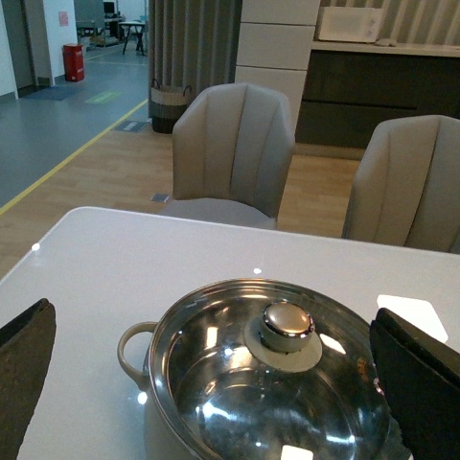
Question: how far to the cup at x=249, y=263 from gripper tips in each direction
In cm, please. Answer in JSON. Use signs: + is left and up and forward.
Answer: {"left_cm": null, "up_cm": null, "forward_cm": null}

Question: you need to point at the lid knob at x=287, y=327 - up or down in your camera picture? Answer in JSON.
Answer: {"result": "down"}

